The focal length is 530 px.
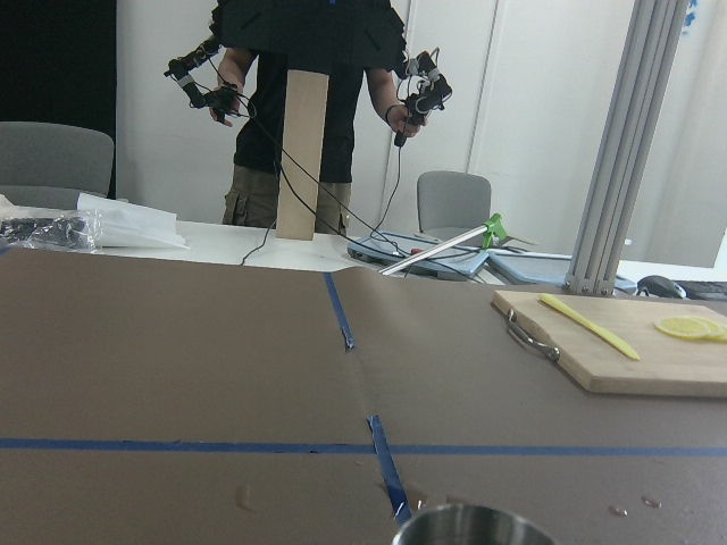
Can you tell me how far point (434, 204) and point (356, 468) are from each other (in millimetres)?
2052

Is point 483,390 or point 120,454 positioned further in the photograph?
point 483,390

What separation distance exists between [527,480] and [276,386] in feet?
0.651

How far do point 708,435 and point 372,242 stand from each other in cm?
89.1

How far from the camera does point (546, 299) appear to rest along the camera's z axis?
0.662m

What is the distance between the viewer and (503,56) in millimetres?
2614

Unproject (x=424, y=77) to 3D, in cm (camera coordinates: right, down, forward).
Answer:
(14.9, -49.2, 131.3)

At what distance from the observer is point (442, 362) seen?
50.3 cm

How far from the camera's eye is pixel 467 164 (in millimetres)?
2744

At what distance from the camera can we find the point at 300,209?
1.290 m

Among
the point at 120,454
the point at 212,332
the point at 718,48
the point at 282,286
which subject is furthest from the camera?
the point at 718,48

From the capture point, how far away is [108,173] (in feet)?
6.939

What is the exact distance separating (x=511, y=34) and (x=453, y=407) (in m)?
2.599

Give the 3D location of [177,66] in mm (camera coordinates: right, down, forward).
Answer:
(-457, -513, 1295)

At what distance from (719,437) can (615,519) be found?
18.0cm

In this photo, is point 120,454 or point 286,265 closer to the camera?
point 120,454

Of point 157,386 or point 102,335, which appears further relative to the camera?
point 102,335

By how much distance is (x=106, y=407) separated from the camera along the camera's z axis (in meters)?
0.367

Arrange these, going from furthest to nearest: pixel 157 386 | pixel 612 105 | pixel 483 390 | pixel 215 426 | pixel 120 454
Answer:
pixel 612 105 > pixel 483 390 > pixel 157 386 > pixel 215 426 > pixel 120 454

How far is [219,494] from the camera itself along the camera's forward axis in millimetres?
301

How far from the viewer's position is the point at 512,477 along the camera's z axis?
350 mm

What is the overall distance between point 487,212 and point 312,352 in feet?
7.054

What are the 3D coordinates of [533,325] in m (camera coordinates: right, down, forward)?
(0.191, 0.056, 0.596)
